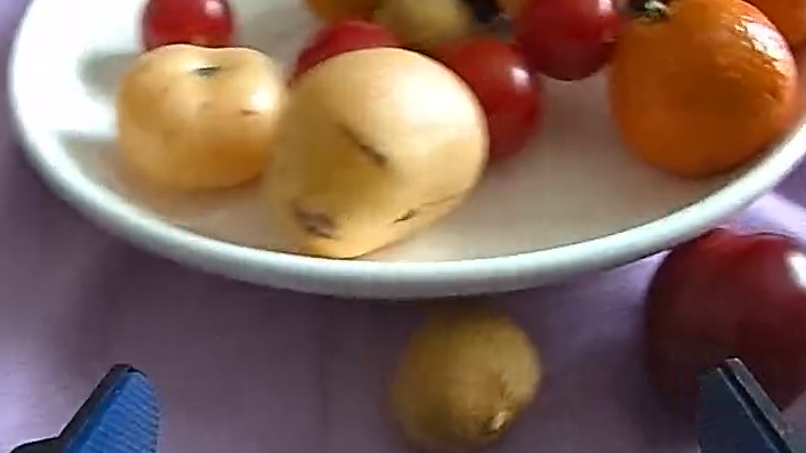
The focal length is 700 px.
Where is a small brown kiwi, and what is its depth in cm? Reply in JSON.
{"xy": [466, 381], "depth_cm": 12.5}
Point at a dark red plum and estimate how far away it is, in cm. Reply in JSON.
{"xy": [741, 316], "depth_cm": 11.8}
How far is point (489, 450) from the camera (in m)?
0.135
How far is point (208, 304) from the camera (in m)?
0.161
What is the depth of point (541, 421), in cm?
13.9
